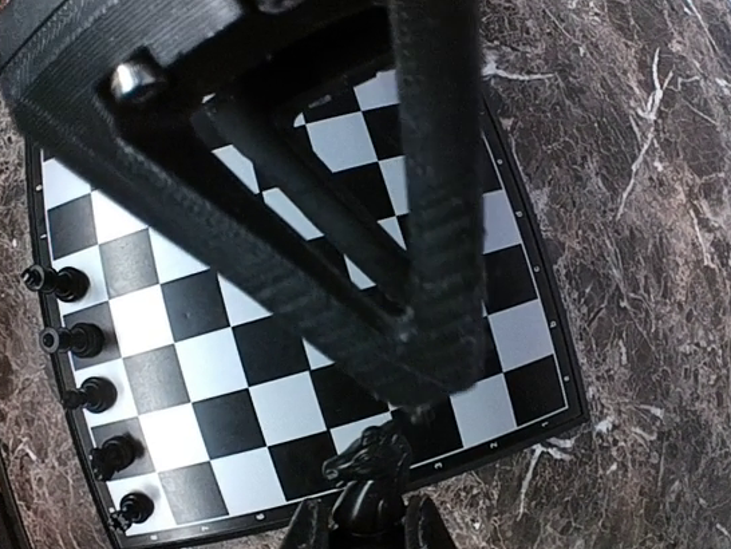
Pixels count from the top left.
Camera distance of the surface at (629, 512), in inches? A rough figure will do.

10

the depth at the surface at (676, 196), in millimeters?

276

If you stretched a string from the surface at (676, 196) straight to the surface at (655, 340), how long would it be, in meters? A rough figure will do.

0.11

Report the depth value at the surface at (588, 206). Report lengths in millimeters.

267

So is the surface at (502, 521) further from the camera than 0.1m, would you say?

yep

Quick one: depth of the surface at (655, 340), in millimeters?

259

